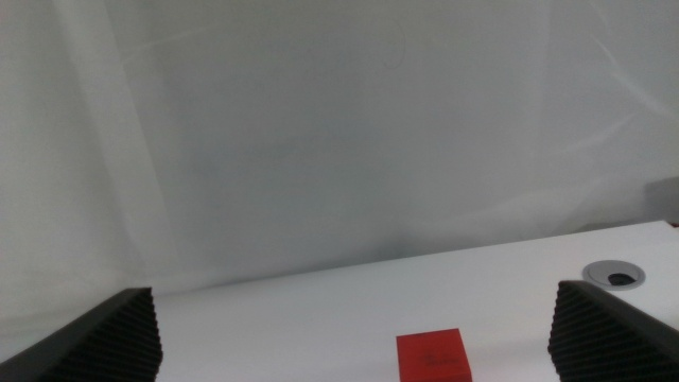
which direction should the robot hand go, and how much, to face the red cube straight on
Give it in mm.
61 millimeters right, then 168 millimeters down.
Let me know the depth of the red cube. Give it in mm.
357 millimeters.
